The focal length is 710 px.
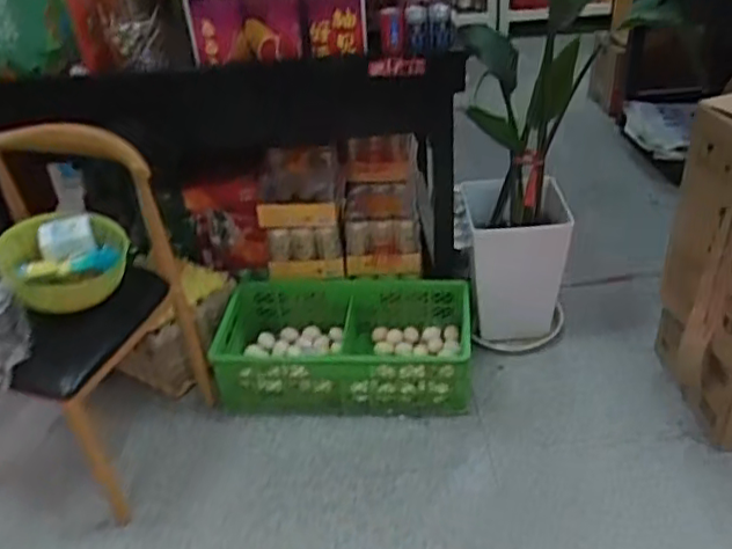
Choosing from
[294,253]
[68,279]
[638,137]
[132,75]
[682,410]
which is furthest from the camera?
[638,137]

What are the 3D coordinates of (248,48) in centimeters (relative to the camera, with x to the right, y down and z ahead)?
(-23.2, -44.9, 141.6)

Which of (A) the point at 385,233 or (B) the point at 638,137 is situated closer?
(A) the point at 385,233

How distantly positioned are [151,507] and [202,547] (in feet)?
0.49

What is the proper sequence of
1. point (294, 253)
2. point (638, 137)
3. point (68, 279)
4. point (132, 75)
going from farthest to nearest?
point (638, 137) → point (294, 253) → point (132, 75) → point (68, 279)

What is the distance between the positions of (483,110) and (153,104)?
740mm

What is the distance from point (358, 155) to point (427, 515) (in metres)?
0.91

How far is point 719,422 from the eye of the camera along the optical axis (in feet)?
5.05

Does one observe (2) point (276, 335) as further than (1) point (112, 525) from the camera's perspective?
Yes

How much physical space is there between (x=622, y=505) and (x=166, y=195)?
53.86 inches

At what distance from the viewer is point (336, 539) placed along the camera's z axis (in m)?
1.51

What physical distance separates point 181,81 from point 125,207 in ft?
1.96

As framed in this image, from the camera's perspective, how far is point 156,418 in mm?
1781

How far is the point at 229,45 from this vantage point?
4.635 ft

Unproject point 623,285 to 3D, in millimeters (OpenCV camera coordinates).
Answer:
(780, 33, 2102)

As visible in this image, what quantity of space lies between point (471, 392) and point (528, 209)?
51.6 centimetres

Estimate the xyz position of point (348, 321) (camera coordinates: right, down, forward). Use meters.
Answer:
(-0.048, 0.129, 1.952)

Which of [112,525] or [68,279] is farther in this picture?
[112,525]

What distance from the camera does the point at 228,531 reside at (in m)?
1.54

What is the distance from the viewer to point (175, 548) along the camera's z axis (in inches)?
59.54

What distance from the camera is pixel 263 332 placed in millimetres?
1953

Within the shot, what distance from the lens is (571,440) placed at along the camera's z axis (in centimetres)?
166.0

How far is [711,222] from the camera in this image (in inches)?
52.77
